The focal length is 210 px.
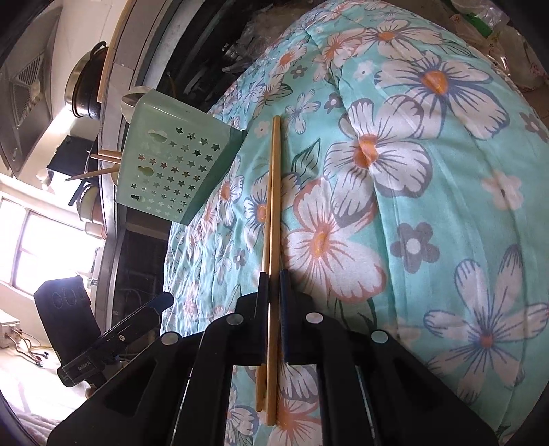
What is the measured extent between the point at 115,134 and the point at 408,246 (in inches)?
23.55

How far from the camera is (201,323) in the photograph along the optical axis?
0.21 m

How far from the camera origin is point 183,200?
0.963 feet

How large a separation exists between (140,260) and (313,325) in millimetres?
1704

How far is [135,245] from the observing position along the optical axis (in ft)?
4.46

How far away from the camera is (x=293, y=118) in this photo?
0.15 meters

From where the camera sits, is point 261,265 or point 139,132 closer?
point 261,265

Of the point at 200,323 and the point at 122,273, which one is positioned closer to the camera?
the point at 200,323

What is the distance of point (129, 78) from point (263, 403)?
51.2cm

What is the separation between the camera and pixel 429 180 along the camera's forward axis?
0.06 m

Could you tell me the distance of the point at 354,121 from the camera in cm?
9.7

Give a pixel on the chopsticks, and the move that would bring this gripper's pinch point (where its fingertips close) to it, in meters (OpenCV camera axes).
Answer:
(272, 205), offset (-0.001, -0.050, 0.009)

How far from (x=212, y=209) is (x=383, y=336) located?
222mm

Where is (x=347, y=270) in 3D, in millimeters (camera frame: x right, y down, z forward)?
(32, 19, 85)

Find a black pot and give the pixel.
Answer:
(86,86)

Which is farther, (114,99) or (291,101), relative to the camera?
(114,99)

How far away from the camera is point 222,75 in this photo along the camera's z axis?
2.235ft

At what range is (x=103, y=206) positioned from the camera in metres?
0.71

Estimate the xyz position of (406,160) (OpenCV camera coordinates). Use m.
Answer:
(0.054, -0.027, 0.070)
